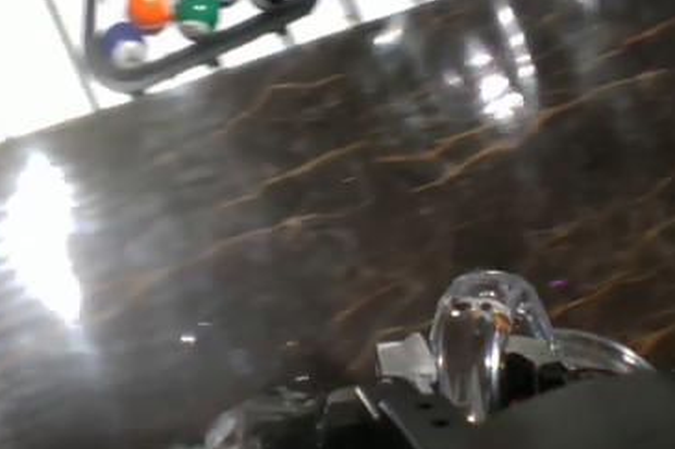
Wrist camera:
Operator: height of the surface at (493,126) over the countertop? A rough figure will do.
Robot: 0.00 meters
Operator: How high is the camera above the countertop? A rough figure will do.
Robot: 0.43 meters
